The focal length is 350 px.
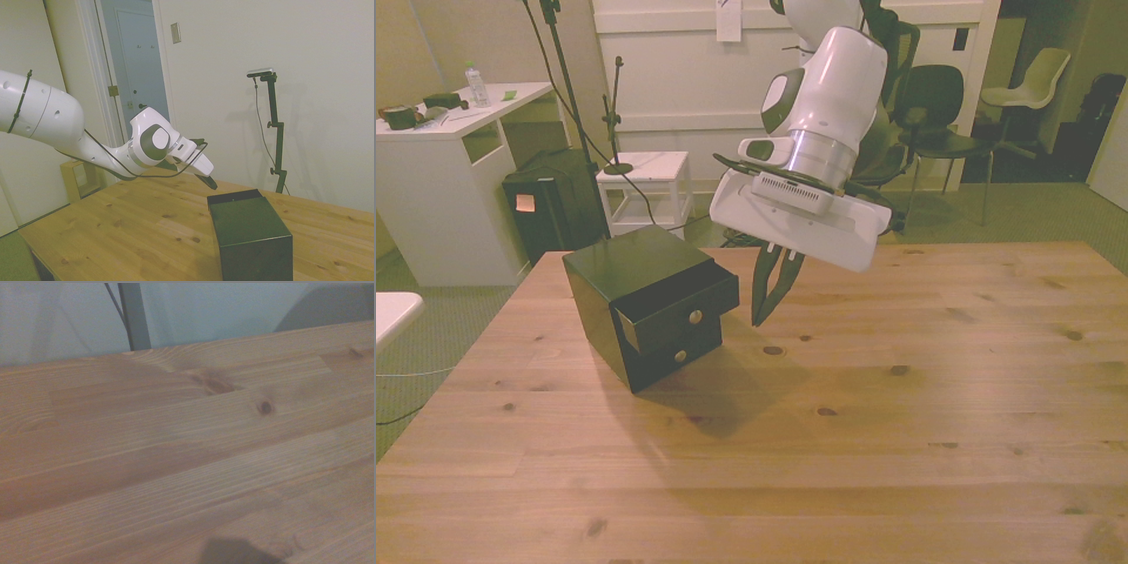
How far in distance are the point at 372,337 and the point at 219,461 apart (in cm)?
35.6

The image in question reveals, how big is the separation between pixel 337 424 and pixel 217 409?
0.144 meters

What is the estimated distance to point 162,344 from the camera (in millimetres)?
843

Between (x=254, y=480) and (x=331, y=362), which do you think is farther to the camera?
(x=331, y=362)

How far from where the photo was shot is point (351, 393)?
1.488ft

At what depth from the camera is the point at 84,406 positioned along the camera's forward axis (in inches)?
14.04

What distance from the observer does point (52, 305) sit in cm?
67.1

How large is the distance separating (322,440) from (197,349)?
183 millimetres

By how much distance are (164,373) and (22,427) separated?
0.161 meters

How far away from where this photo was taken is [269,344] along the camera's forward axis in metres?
0.478

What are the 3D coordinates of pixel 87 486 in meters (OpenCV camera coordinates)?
(-0.085, 0.051, 0.307)

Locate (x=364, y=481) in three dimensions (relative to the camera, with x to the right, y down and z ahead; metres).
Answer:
(0.188, 0.056, 0.373)

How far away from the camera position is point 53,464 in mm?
312

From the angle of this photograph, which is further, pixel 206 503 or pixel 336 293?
pixel 336 293

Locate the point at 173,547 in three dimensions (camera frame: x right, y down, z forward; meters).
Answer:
(-0.009, 0.098, 0.291)

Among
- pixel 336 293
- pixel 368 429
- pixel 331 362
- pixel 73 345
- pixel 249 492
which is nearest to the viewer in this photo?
pixel 249 492

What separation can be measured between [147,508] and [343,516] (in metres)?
0.189

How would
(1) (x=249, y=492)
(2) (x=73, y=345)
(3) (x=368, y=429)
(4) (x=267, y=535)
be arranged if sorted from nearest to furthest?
(4) (x=267, y=535), (1) (x=249, y=492), (3) (x=368, y=429), (2) (x=73, y=345)

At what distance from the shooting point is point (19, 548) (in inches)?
10.51

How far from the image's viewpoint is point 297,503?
340 millimetres

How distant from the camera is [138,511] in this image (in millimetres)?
303

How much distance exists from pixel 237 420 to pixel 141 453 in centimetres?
11.5
